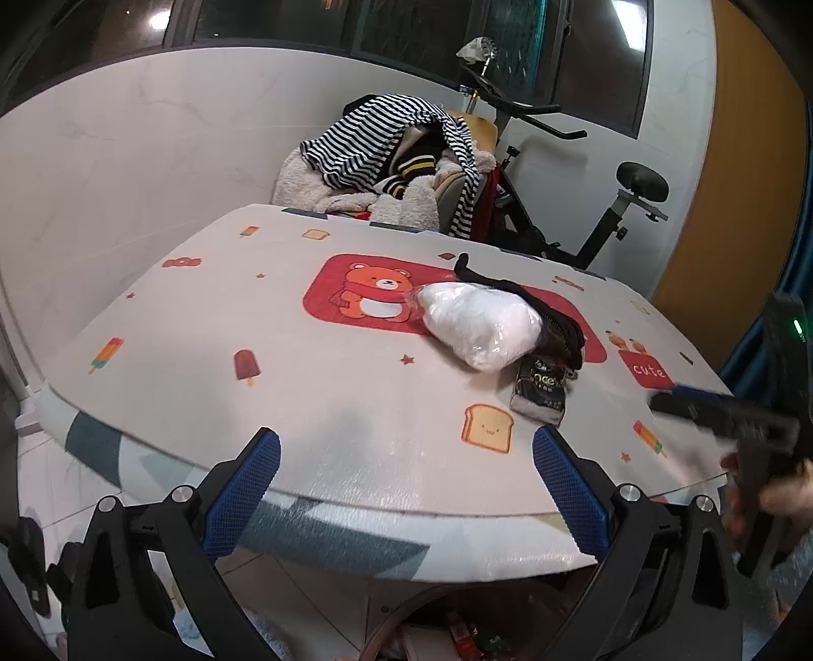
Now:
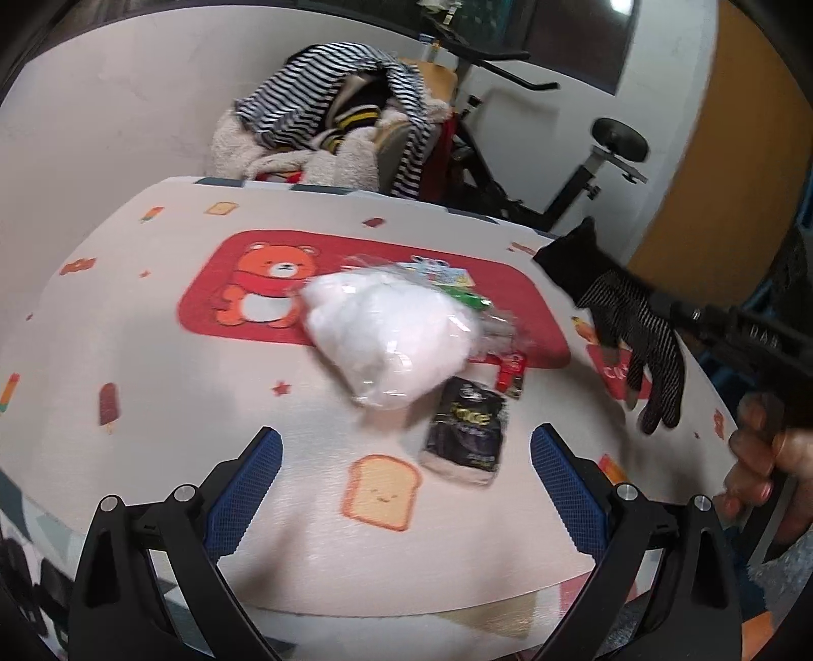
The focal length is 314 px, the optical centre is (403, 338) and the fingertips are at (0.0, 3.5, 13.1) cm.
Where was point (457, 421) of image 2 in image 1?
[534, 380]
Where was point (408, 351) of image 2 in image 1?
[506, 327]
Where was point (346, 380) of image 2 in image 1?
[457, 354]
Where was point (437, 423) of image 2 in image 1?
[521, 380]
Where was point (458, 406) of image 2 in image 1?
[534, 372]
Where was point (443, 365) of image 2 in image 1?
[526, 341]
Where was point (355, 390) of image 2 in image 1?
[467, 356]
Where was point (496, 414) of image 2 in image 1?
[559, 379]
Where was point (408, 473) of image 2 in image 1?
[504, 416]
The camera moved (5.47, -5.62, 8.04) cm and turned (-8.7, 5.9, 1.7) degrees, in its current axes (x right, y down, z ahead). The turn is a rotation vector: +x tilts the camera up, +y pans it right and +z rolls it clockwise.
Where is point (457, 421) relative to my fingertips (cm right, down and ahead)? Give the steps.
Match in image 1: (534, 380)
Lens distortion: small
Without the rotation = (534, 380) rotated by (8.7, -5.9, -1.7) degrees = (497, 328)
Disparity in y = 328 − 421 = -93 px
Pixels from centre = 328 − 338 = -10 px
Depth = (focal length × move down − pixels from centre × move ahead) / disparity = (314 × (-5.62) − (-10) × 8.04) / (-93) = (-1764.68 − (-80.4)) / (-93) = -1684.28 / (-93) = 18.1 cm
Right of the camera ≈ 3.2 cm
Down from the camera ≈ 5.0 cm
From the fingertips = (right, down, depth) − fingertips = (3.2, 5.0, 18.1) − (0.0, 3.5, 13.1) = (3.2, 1.5, 5.0) cm
Would the fingertips close on that exact spot? no
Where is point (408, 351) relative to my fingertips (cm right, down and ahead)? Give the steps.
Match in image 1: (506, 327)
Lens distortion: small
Without the rotation = (506, 327) rotated by (8.7, -5.9, -1.7) degrees = (472, 277)
Disparity in y = 277 − 351 = -74 px
Pixels from centre = 277 − 338 = -61 px
Depth = (focal length × move down − pixels from centre × move ahead) / disparity = (314 × (-5.62) − (-61) × 8.04) / (-74) = (-1764.68 − (-490.44)) / (-74) = -1274.24 / (-74) = 17.2 cm
Right of the camera = (x − centre x) × depth / focal length = (408 − 403) × 17.2 / 314 = 0.3 cm
Down from the camera = (y − centre y) × depth / focal length = (351 − 338) × 17.2 / 314 = 0.7 cm
From the fingertips = (right, down, depth) − fingertips = (0.3, 0.7, 17.2) − (0.0, 3.5, 13.1) = (0.3, -2.8, 4.1) cm
Would the fingertips close on that exact spot? no
